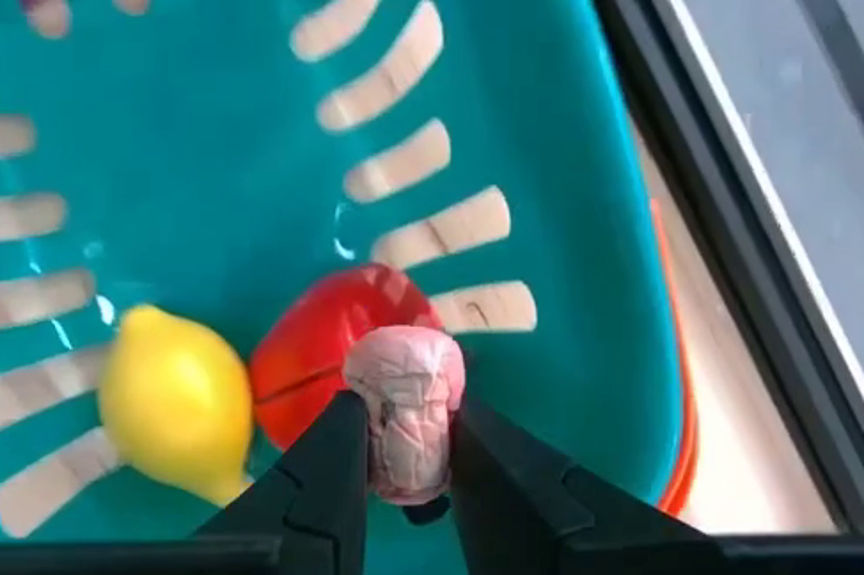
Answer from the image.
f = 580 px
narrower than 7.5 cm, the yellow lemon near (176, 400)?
Yes.
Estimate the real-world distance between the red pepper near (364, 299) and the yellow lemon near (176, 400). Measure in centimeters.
~6.0 cm.
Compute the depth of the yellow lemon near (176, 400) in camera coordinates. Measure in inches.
~6.4 in.
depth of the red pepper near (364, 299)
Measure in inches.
~6.6 in.
